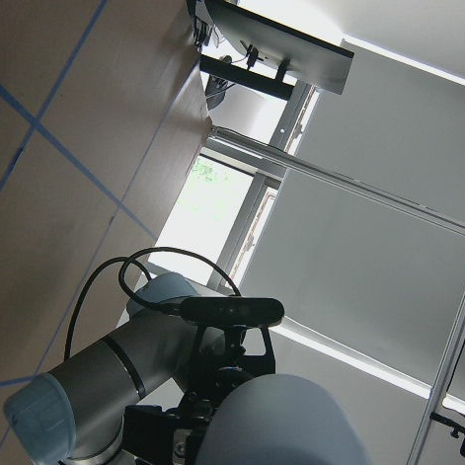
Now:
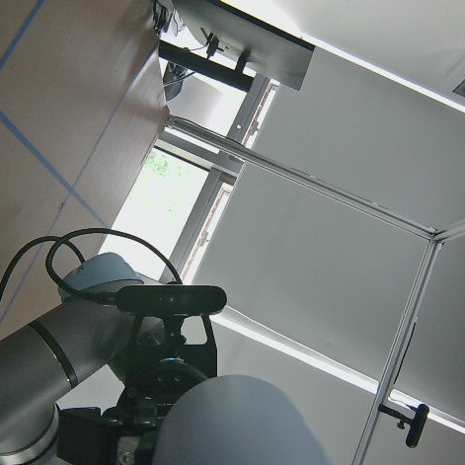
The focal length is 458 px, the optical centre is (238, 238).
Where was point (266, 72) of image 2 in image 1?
[306, 79]
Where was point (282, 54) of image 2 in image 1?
[322, 62]
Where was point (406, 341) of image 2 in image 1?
[459, 346]
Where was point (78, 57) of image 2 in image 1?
[123, 80]
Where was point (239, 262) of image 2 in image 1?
[285, 266]
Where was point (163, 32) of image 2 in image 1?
[204, 45]
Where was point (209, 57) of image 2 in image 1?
[249, 68]
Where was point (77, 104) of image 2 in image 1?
[123, 123]
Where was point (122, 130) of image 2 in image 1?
[167, 144]
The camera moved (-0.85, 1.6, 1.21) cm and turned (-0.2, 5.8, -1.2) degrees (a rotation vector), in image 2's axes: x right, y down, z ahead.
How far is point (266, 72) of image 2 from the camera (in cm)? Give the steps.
Match in image 1: (306, 79)
Lens distortion: small
Without the rotation = (306, 79) rotated by (0.2, -5.8, 1.2) degrees = (263, 80)
Parallax in y = 80 − 72 = 8 px, too small to triangulate
Depth ≈ 117.9 cm
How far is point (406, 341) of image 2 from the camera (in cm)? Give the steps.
Match in image 1: (459, 346)
Lens distortion: small
Without the rotation = (459, 346) rotated by (0.2, -5.8, 1.2) degrees = (402, 344)
Parallax in x = 402 − 406 = -4 px, too small to triangulate
Depth ≈ 137.2 cm
